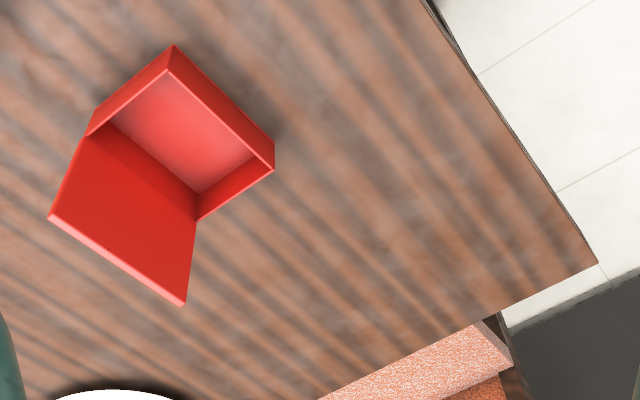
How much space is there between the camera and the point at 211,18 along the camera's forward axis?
1.611ft

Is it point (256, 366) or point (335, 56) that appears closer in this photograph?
point (335, 56)

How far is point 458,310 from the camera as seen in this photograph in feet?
2.459

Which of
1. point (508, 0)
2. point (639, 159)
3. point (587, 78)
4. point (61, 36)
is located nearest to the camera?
point (61, 36)

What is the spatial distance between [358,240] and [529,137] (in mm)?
985

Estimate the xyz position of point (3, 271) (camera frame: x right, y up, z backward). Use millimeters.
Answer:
(-344, -78, -659)

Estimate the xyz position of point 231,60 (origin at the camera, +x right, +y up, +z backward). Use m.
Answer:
(-0.075, 0.119, -0.516)

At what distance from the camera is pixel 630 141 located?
5.010ft

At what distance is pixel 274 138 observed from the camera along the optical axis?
570 millimetres

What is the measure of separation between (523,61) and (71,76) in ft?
3.609

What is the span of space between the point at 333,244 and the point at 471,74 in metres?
0.235

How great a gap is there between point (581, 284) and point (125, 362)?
1.523 metres

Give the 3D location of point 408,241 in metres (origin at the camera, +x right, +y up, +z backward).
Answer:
(0.098, -0.046, -0.667)

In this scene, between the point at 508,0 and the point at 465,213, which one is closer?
the point at 465,213

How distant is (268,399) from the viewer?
0.849 metres

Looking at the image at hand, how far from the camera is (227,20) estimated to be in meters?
0.493

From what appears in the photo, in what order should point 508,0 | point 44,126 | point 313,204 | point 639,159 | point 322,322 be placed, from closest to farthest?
point 44,126, point 313,204, point 322,322, point 508,0, point 639,159

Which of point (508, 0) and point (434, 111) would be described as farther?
point (508, 0)

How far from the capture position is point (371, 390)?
1334 millimetres

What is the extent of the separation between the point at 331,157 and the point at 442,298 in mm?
256

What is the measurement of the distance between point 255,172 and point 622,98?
3.948ft

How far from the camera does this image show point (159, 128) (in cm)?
55.1

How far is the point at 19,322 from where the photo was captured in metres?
0.713
